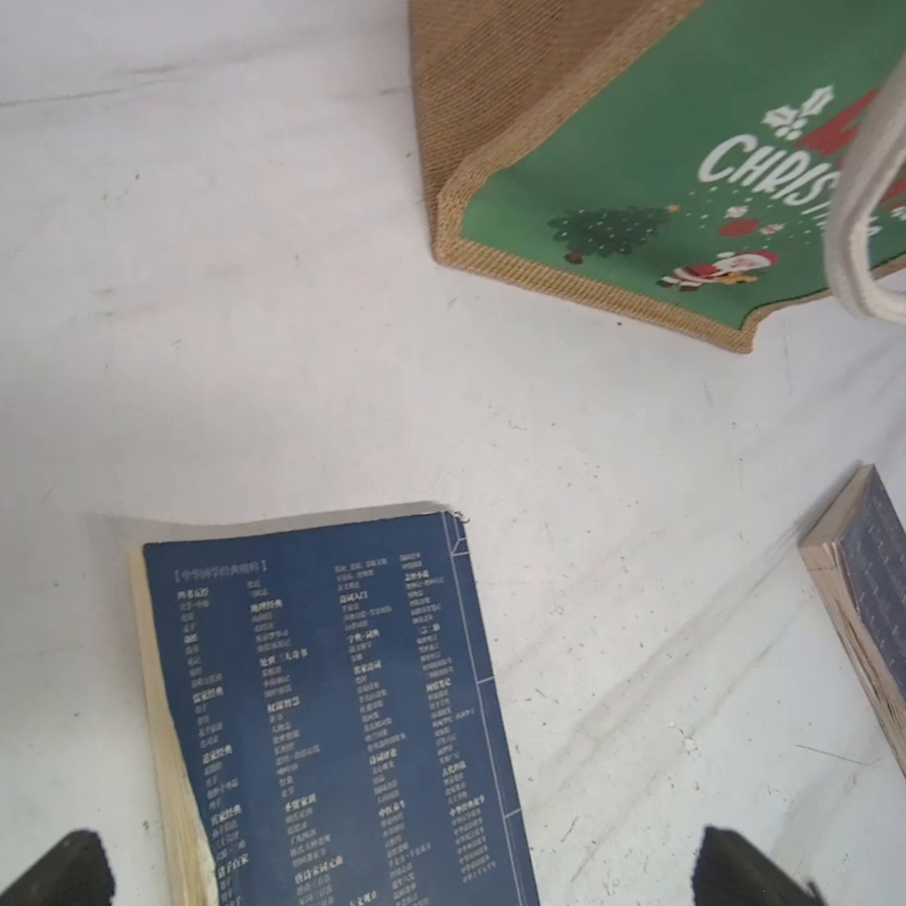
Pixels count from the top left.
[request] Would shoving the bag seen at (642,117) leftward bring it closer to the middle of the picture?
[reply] yes
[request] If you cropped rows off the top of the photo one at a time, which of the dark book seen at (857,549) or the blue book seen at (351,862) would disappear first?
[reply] the dark book
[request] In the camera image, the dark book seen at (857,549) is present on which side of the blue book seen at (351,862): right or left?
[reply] right
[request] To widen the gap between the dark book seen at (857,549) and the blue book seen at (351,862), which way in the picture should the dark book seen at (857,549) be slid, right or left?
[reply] right
